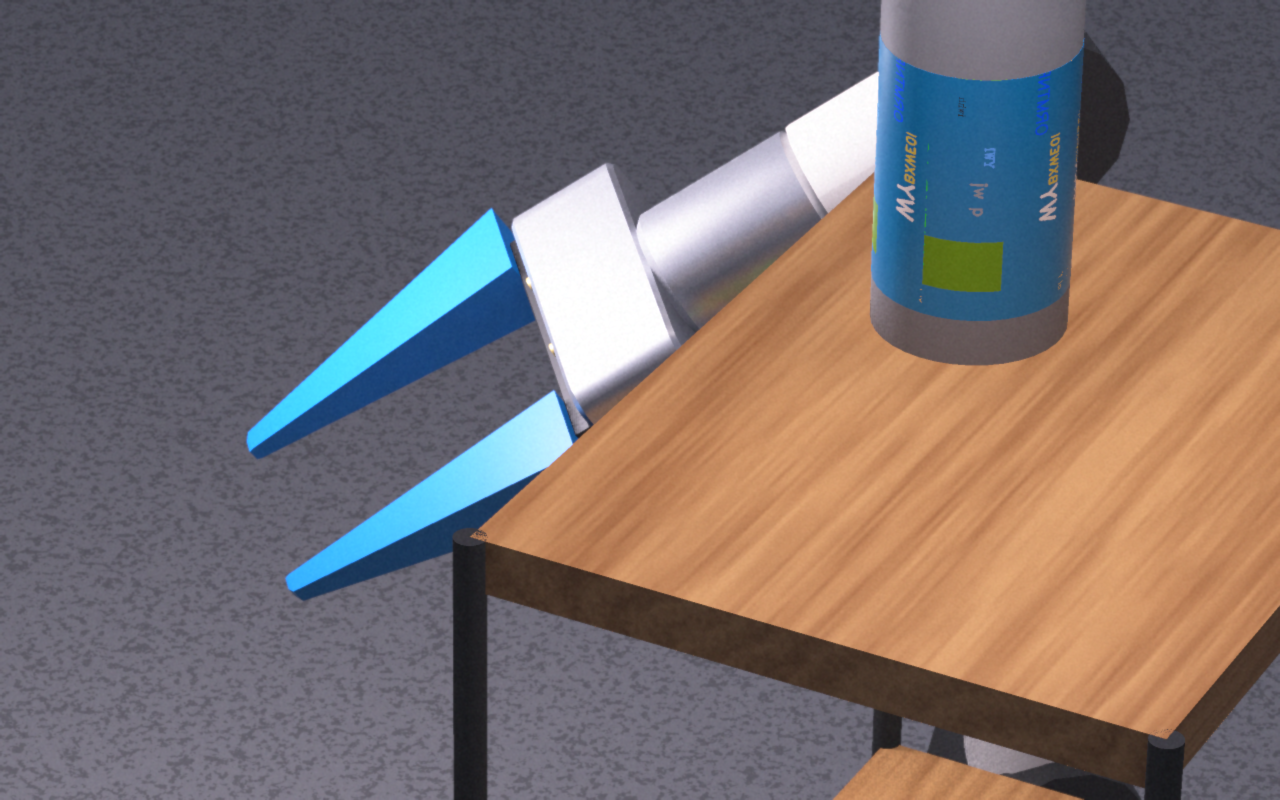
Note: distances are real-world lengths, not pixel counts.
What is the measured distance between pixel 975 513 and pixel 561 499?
11.7cm

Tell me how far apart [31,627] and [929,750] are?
490mm

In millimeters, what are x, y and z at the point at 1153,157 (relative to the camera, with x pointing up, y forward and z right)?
(121, 2839, 256)

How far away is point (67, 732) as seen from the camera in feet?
7.771

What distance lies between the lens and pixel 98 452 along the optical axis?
2571 millimetres

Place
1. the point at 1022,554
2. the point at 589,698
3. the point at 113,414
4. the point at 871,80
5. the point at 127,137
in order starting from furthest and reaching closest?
1. the point at 127,137
2. the point at 113,414
3. the point at 589,698
4. the point at 871,80
5. the point at 1022,554

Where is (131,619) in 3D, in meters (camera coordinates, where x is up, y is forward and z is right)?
(-0.094, 2.447, -0.218)

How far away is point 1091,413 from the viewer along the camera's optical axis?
165.6 centimetres

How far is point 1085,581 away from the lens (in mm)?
1574

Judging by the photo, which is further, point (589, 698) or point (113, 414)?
point (113, 414)

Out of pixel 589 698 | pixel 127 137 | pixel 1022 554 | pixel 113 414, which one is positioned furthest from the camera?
pixel 127 137

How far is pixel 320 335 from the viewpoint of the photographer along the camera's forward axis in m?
2.668

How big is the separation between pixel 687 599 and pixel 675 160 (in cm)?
127.8

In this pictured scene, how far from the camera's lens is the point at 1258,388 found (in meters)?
1.670

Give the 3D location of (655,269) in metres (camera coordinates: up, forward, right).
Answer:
(0.044, 1.906, 0.005)

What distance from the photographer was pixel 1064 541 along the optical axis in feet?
5.225

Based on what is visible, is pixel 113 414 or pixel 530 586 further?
pixel 113 414

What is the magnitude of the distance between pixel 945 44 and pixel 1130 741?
0.757ft

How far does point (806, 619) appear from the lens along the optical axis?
1.555 metres

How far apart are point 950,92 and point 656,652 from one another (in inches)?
32.26

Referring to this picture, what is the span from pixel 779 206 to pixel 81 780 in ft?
1.855

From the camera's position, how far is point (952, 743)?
2102mm

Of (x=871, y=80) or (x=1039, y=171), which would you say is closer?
(x=1039, y=171)
